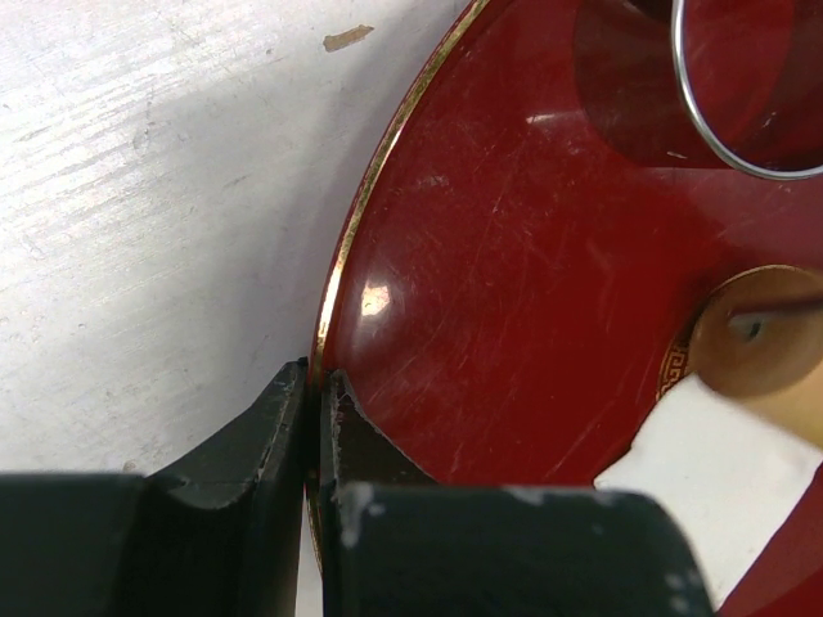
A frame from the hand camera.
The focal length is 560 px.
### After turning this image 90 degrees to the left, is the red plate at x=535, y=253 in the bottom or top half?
top

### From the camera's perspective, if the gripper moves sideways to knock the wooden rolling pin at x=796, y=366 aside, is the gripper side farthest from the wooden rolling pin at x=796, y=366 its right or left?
left

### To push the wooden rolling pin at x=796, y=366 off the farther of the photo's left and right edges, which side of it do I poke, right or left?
right

